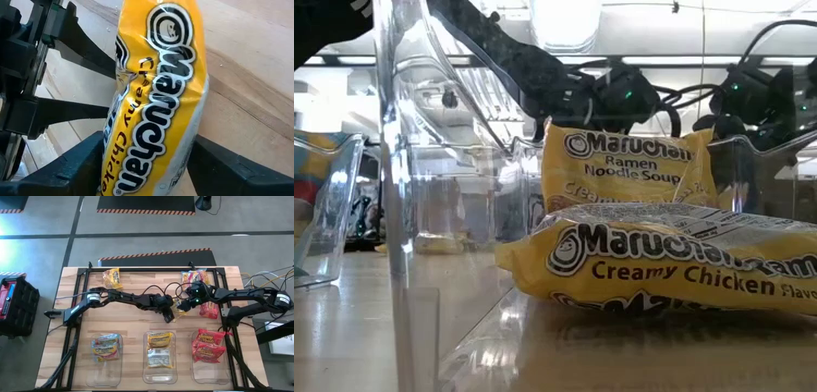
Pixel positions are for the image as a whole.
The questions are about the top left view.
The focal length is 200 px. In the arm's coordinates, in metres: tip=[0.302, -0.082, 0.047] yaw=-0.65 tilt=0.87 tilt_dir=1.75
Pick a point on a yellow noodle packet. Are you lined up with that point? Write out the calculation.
Yellow noodle packet: at (155, 103)
Where the gripper would land if it went straight down: (186, 143)
Offset right in the image ≈ 0.027 m, after correcting for the viewing angle (in raw pixels, the point is left of the landing spot)
Offset up in the image ≈ 0.012 m
Image right, in the arm's axes = (cos(yaw), sin(yaw)) = (cos(-0.65), sin(-0.65)) = (0.796, -0.605)
Image up, in the arm's axes = (-sin(yaw), cos(yaw)) = (0.605, 0.796)
Move = offset right × image right + offset up × image up = 0.027 × (0.796, -0.605) + 0.012 × (0.605, 0.796) = (0.029, -0.007) m
Target = tip + move = (0.302, -0.082) + (0.029, -0.007) = (0.331, -0.089) m
Length of the move = √(0.029² + (-0.007)²) = 0.030 m
Lined up (within 0.02 m)? 0.030 ≥ 0.02, so no
